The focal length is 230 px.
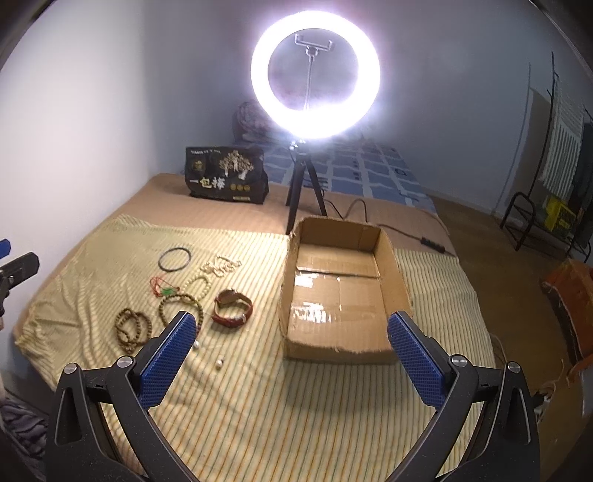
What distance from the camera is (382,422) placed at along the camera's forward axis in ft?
0.662

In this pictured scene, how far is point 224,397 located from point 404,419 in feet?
0.751

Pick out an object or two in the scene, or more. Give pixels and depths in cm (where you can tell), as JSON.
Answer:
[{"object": "black printed bag", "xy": [226, 174], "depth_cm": 56.1}, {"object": "lit ring light", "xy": [315, 74]}, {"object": "small tripod", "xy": [298, 177], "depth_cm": 46.8}, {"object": "cardboard box", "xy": [335, 350], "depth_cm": 22.7}]

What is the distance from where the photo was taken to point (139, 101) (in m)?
0.505

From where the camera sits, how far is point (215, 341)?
28.7 cm

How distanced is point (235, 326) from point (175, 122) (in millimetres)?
818

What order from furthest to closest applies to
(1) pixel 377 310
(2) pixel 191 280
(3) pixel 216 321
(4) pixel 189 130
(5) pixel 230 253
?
1. (4) pixel 189 130
2. (5) pixel 230 253
3. (2) pixel 191 280
4. (1) pixel 377 310
5. (3) pixel 216 321

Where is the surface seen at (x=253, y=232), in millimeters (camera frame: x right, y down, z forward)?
(-84, -30, 493)

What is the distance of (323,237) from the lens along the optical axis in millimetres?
447

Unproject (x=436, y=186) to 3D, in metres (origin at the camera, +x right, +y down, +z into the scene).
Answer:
(1.162, -0.482, 1.532)

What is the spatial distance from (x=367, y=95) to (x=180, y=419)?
547mm

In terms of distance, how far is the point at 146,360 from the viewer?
0.211ft

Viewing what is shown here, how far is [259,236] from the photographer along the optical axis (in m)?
0.477

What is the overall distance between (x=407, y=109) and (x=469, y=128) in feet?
1.754

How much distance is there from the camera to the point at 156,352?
0.228 feet

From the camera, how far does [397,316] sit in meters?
0.098

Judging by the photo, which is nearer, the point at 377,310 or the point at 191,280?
the point at 377,310

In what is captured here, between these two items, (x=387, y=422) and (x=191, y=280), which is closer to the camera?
(x=387, y=422)
